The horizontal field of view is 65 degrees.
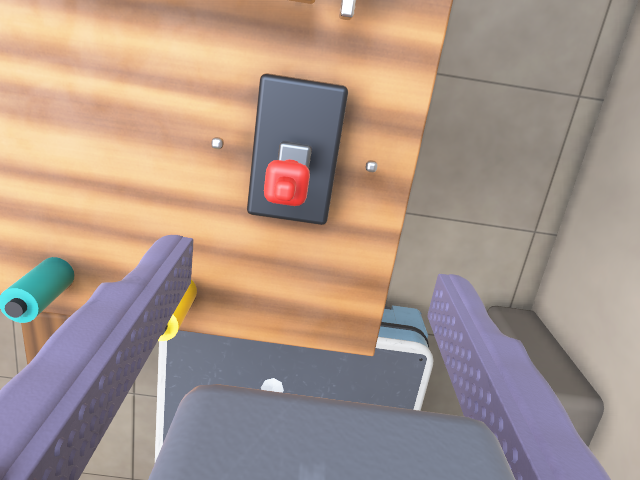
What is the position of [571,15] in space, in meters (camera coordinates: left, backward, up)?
(-0.489, -0.973, 0.436)

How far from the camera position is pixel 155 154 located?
1.218 feet

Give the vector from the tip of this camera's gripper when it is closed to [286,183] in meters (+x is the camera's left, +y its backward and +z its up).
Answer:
(0.015, -0.091, 0.042)

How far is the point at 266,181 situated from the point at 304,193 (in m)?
0.022

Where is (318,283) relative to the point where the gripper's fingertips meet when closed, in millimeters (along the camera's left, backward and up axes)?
(-1, -240, -23)

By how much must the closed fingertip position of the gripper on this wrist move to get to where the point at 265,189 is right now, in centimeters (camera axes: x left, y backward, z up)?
(2.8, -10.6, 4.0)

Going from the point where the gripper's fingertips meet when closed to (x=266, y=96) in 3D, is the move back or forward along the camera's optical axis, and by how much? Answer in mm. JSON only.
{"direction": "forward", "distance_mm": 166}

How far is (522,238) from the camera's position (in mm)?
1143

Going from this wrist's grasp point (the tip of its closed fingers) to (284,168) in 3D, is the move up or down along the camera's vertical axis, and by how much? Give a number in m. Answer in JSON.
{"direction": "up", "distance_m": 0.051}

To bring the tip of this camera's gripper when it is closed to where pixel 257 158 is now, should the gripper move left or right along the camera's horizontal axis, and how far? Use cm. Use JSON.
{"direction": "left", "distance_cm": 4.2}

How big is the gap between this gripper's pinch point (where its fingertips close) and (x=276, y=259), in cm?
23.5

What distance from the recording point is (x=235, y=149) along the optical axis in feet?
1.211

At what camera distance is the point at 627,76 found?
3.148 ft

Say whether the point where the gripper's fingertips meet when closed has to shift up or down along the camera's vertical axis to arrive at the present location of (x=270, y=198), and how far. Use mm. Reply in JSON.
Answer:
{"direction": "up", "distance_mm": 35}

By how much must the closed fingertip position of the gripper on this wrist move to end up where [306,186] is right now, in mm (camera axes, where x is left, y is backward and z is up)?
(5, -105, 42)

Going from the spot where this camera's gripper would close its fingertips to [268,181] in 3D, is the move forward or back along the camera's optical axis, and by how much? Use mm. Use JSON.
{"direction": "forward", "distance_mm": 103}

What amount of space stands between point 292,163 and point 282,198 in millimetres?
23

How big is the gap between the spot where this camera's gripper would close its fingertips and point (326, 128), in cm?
19.5

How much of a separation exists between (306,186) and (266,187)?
2.2cm

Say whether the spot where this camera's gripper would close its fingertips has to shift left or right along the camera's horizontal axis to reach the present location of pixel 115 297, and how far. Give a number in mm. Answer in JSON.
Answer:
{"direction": "left", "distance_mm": 47}
